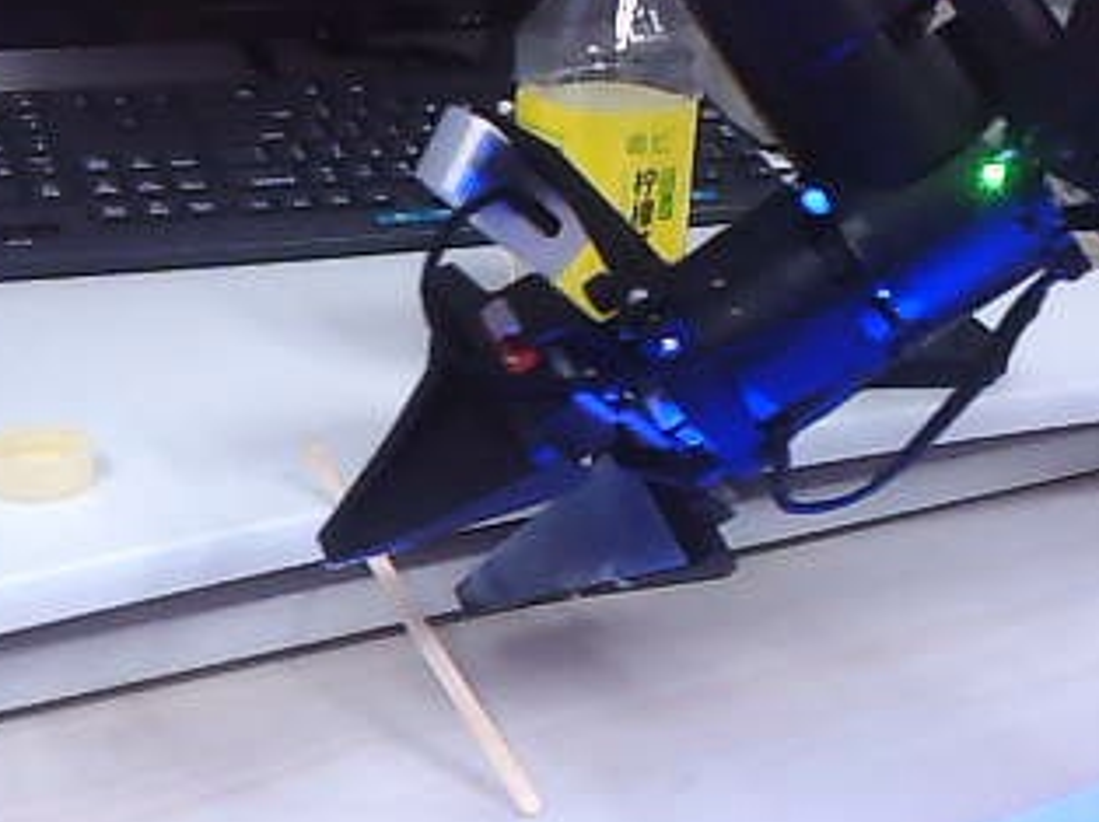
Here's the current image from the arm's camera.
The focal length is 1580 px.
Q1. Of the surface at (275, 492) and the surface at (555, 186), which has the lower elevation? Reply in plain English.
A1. The one that's lower is the surface at (275, 492).

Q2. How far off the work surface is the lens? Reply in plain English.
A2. The camera is 21.8 cm above the work surface.

